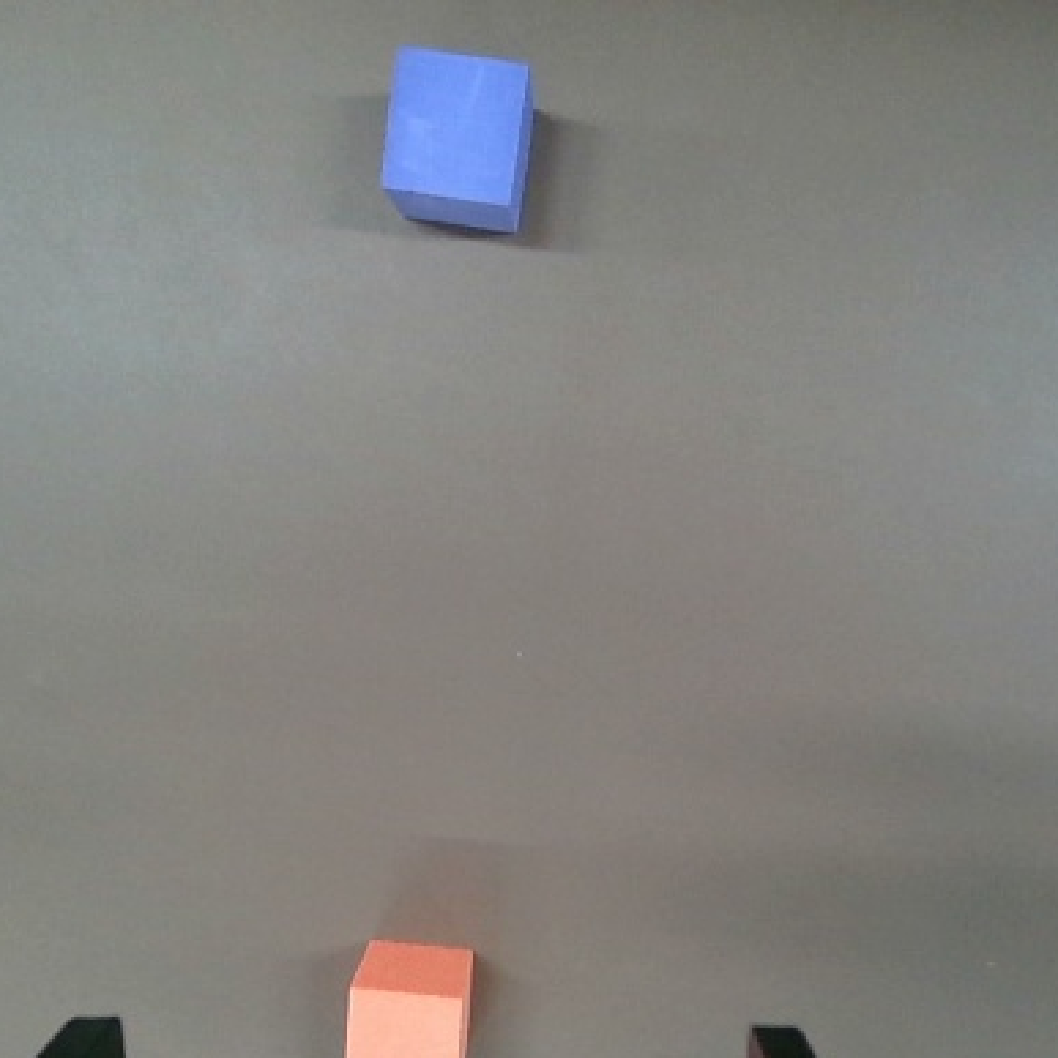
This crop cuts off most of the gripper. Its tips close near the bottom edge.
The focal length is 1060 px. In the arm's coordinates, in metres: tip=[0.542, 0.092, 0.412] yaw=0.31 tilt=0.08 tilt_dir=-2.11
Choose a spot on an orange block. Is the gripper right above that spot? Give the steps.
Orange block: at (408, 1023)
Where the gripper would land: (532, 642)
Error right in the image ≈ -0.066 m
Error up in the image ≈ -0.196 m
Image right, in the arm's axes = (cos(yaw), sin(yaw)) = (cos(0.31), sin(0.31)) = (0.952, 0.305)
Image up, in the arm's axes = (-sin(yaw), cos(yaw)) = (-0.305, 0.952)
Move = error right · image right + error up · image up = -0.066 · (0.952, 0.305) + (-0.196) · (-0.305, 0.952) = (-0.003, -0.207) m
Goal = tip + move = (0.542, 0.092) + (-0.003, -0.207) = (0.539, -0.115) m
Distance to move = √((-0.003)² + (-0.207)²) = 0.207 m
Lined up (within 0.02 m)? 0.207 ≥ 0.02, so no
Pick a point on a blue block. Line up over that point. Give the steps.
Blue block: at (463, 107)
Where the gripper would land: (532, 642)
Error right in the image ≈ -0.026 m
Error up in the image ≈ 0.250 m
Image right, in the arm's axes = (cos(yaw), sin(yaw)) = (cos(0.31), sin(0.31)) = (0.952, 0.305)
Image up, in the arm's axes = (-sin(yaw), cos(yaw)) = (-0.305, 0.952)
Move = error right · image right + error up · image up = -0.026 · (0.952, 0.305) + 0.250 · (-0.305, 0.952) = (-0.101, 0.230) m
Goal = tip + move = (0.542, 0.092) + (-0.101, 0.230) = (0.441, 0.322) m
Distance to move = √((-0.101)² + 0.230²) = 0.251 m
Lined up to begin with (within 0.02 m)? 0.251 ≥ 0.02, so no
